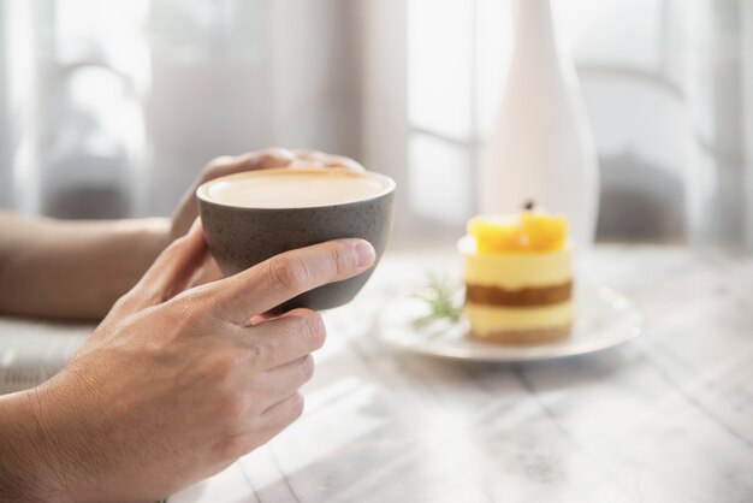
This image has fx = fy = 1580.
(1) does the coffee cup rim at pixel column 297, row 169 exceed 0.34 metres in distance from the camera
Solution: Yep.
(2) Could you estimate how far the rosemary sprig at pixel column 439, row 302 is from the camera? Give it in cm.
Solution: 103.9 centimetres.
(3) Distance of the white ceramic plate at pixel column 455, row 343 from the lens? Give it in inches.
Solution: 38.8 inches.
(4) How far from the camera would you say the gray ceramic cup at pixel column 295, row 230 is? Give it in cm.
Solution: 76.3 centimetres.
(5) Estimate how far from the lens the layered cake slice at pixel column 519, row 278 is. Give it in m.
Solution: 0.975 metres.
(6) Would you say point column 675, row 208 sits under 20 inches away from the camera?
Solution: Nope.
